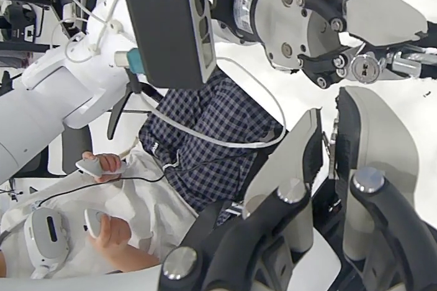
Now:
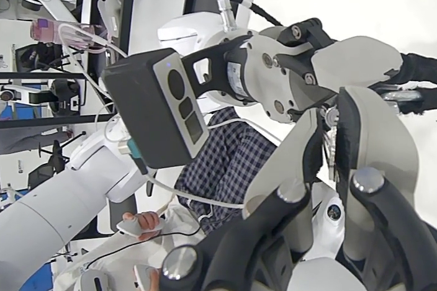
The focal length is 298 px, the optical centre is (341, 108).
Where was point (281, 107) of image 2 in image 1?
[289, 51]
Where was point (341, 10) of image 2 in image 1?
out of view
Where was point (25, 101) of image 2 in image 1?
out of view
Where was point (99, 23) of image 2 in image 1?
out of view
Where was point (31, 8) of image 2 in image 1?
out of view
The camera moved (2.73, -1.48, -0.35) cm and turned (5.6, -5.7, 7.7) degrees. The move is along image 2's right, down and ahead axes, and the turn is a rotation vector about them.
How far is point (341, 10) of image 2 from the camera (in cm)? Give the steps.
Match in image 1: out of view, so can't triangulate
Depth ~ 52.0 cm
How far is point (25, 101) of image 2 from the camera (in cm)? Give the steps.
Match in image 1: out of view, so can't triangulate
Depth ~ 310.0 cm
